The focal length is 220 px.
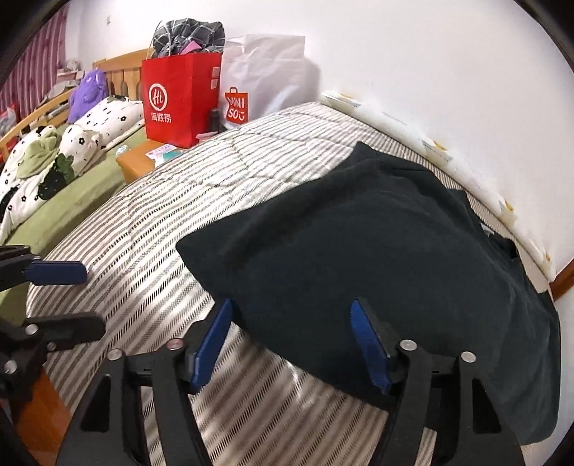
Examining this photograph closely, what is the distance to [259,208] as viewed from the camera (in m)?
0.161

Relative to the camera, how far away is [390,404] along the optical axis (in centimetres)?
10.6

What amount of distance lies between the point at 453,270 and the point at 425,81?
44.8 centimetres

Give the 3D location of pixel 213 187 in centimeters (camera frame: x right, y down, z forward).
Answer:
(-7.7, -5.5, 20.2)

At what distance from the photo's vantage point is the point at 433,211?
0.231 m

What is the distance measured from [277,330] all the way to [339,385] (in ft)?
0.174

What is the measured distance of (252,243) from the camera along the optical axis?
147 millimetres

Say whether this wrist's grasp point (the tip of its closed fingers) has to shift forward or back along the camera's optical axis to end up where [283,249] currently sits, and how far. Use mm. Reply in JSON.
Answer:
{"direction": "forward", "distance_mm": 25}

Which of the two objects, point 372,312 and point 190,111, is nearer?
point 372,312

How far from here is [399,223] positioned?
0.188 meters

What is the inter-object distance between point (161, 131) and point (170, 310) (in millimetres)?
602

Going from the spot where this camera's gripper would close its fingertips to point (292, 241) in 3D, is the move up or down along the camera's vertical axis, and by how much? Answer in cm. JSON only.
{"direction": "up", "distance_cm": 3.8}

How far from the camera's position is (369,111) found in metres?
0.413

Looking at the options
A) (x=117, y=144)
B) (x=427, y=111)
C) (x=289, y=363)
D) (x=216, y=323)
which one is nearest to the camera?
(x=216, y=323)

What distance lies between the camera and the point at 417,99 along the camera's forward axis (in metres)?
0.365

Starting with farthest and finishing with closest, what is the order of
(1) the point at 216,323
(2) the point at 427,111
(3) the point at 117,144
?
1. (3) the point at 117,144
2. (2) the point at 427,111
3. (1) the point at 216,323

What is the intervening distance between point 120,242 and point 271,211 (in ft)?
0.428

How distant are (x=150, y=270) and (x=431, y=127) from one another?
1.893 feet

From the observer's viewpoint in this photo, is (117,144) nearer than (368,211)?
No

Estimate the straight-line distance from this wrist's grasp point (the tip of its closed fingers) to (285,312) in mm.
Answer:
8

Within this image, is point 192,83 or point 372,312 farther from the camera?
point 192,83

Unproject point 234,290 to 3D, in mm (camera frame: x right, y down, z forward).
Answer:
(-36, 29, 133)

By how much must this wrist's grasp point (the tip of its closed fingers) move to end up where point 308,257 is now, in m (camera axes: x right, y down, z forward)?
(0.010, -0.026, 0.024)

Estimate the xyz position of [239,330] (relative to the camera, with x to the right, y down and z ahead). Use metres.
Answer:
(-0.033, 0.055, 0.129)

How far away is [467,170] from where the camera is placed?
37.2 cm

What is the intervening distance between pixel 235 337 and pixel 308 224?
0.099 metres

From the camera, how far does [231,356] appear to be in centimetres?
11.7
